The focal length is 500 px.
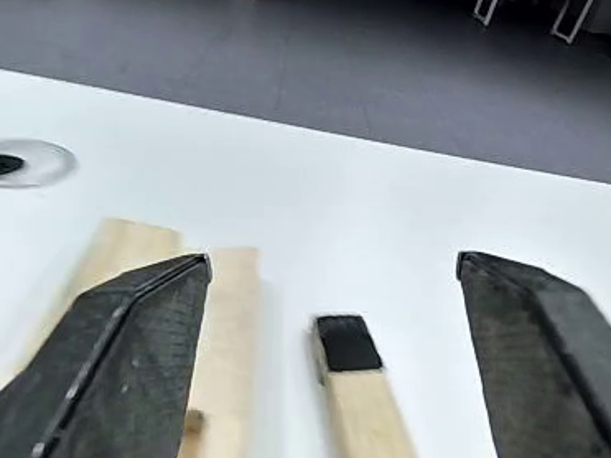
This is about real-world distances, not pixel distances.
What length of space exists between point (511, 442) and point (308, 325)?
0.526 feet

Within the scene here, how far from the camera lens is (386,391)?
0.629 ft

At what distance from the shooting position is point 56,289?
22.1 centimetres

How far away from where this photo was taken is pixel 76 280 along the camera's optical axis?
0.212 metres

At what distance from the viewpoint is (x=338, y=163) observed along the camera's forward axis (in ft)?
1.244

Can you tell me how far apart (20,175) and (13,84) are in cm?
13.1

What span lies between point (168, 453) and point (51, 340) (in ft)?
0.088

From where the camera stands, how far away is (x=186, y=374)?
9.0cm

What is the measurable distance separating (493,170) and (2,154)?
36.2 centimetres

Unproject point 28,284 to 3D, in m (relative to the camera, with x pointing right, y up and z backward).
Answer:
(-0.117, -0.023, -0.220)

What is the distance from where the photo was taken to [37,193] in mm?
278

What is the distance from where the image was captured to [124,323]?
2.68 inches

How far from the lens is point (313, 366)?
0.211 m

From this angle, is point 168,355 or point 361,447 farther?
point 361,447

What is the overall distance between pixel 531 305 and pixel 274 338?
0.162 m

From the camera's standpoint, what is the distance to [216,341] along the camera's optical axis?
0.637ft

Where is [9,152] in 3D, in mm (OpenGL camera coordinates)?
(-173, 45, -307)

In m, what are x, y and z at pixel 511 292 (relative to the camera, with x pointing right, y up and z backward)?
(0.031, -0.010, -0.073)

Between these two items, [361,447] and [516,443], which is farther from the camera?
[361,447]
